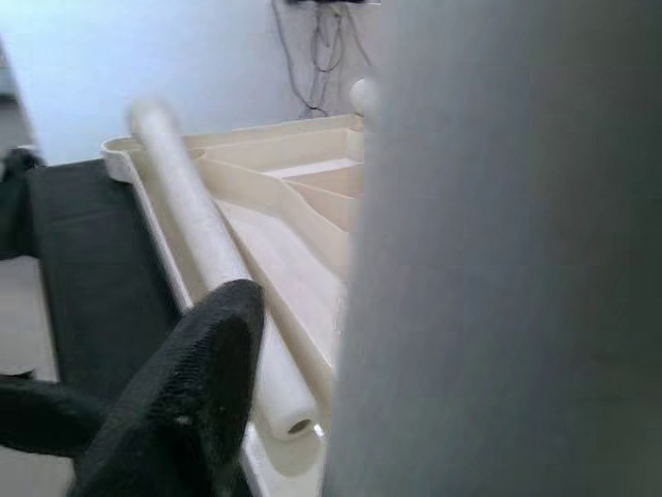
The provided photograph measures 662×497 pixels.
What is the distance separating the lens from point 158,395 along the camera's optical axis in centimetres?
6.3

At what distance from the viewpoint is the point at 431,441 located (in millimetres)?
66

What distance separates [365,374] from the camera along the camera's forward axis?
0.235 ft

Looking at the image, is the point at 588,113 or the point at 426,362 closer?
the point at 588,113

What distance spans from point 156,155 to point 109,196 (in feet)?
0.31

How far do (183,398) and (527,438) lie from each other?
5.3 cm

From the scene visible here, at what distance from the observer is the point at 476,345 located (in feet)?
0.20

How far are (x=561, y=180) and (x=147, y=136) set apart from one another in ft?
1.26

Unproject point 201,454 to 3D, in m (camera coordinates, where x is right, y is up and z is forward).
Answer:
(-0.019, -0.032, 0.062)

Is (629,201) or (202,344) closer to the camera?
(629,201)

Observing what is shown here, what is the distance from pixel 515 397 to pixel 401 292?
0.02 metres

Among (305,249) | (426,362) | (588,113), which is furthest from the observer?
(305,249)

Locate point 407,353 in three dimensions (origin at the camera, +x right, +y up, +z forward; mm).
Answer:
(12, -17, 65)

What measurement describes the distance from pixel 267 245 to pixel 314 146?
0.640 ft

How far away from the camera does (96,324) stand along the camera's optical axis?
10.29 inches

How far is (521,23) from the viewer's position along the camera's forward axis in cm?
5.4

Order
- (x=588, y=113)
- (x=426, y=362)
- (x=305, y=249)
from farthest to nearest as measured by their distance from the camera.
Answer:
1. (x=305, y=249)
2. (x=426, y=362)
3. (x=588, y=113)

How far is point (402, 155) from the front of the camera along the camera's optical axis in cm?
5.3

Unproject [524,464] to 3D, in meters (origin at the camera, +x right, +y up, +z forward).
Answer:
(0.031, -0.035, 0.065)

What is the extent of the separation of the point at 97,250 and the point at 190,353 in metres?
0.30

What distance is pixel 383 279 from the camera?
5.7 centimetres

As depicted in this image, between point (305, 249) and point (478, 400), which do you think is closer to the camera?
point (478, 400)

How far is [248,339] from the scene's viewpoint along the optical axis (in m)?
0.08
